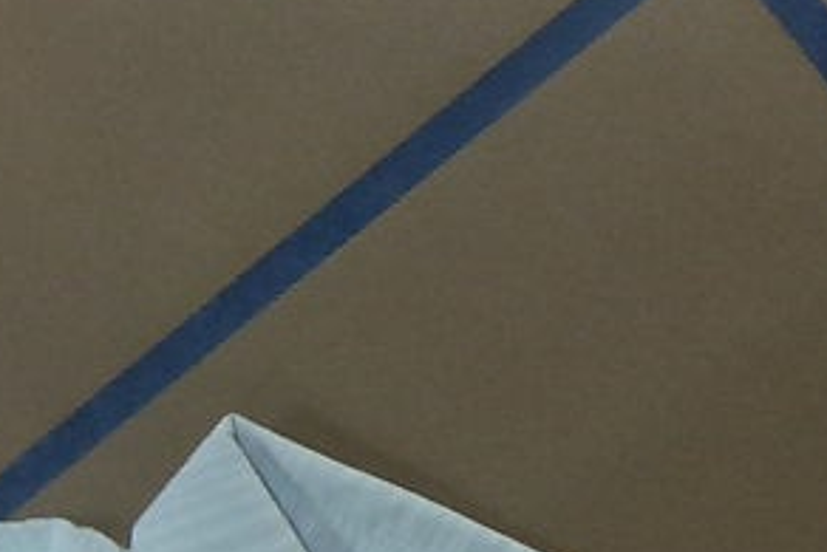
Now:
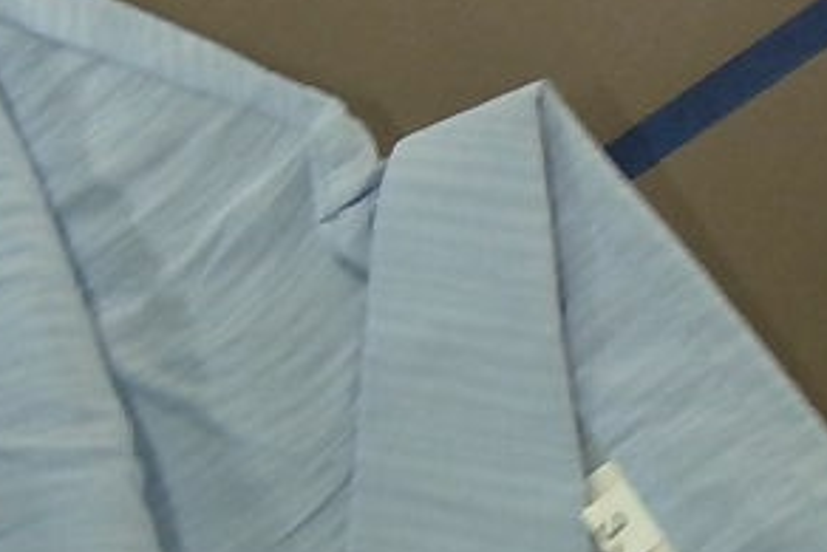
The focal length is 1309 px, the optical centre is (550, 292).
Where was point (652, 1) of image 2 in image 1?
[200, 203]
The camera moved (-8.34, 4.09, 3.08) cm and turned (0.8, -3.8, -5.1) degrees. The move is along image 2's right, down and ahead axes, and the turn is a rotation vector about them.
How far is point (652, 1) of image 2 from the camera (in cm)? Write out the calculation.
Match in image 1: (200, 203)
Lens distortion: small
Without the rotation = (200, 203) rotated by (-0.8, 3.8, 5.1) degrees = (300, 196)
Parallax in x = 300 - 652 = -352 px
Pixels from centre = 300 - 550 = -250 px
Depth = (focal length * move right - pixels from centre * move ahead) / parallax = (1309 * (-8.34) - (-250) * 3.08) / (-352) = (-10917.06 - (-770)) / (-352) = -10147.06 / (-352) = 28.8 cm
